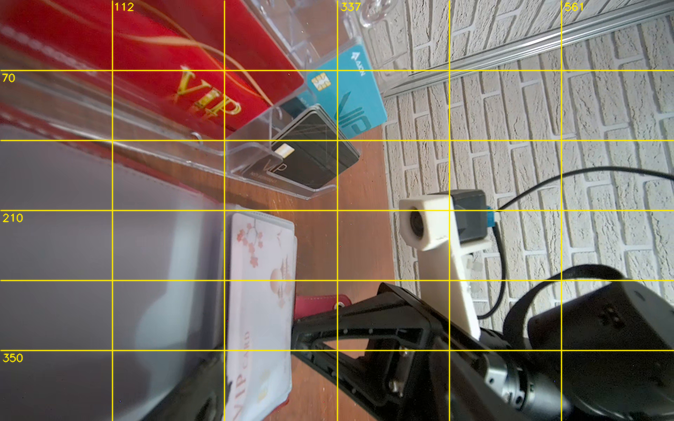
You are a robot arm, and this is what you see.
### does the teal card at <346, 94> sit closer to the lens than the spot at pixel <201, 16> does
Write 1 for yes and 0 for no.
0

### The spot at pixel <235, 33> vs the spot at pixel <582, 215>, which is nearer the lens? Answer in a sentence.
Comparing the spot at pixel <235, 33> with the spot at pixel <582, 215>, the nearer to the camera is the spot at pixel <235, 33>.

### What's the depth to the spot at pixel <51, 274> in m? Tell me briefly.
The depth of the spot at pixel <51, 274> is 0.06 m.

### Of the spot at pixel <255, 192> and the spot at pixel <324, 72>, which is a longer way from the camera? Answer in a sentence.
Of the spot at pixel <255, 192> and the spot at pixel <324, 72>, the more distant from the viewpoint is the spot at pixel <255, 192>.

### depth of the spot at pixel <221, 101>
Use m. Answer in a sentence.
The spot at pixel <221, 101> lies at roughly 0.10 m from the camera.

